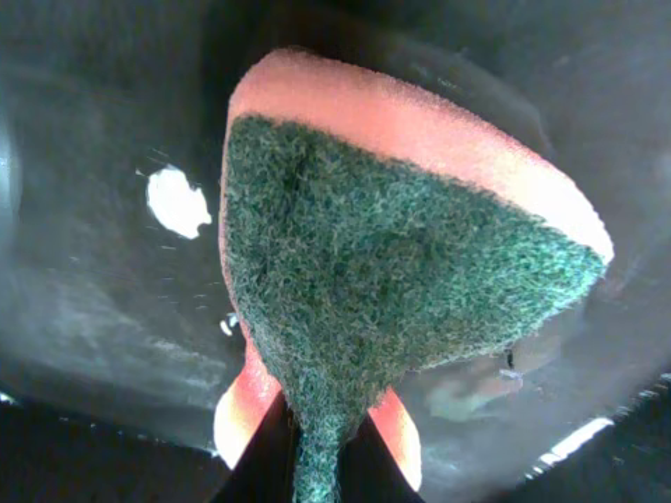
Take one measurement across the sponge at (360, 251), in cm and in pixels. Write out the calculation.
Real span ≈ 5.2 cm
Endpoints: (232, 97), (450, 360)
Span in pixels = √((450 − 232)² + (360 − 97)²) = 342 px
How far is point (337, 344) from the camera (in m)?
0.069
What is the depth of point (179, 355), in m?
0.123
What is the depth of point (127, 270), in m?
0.105
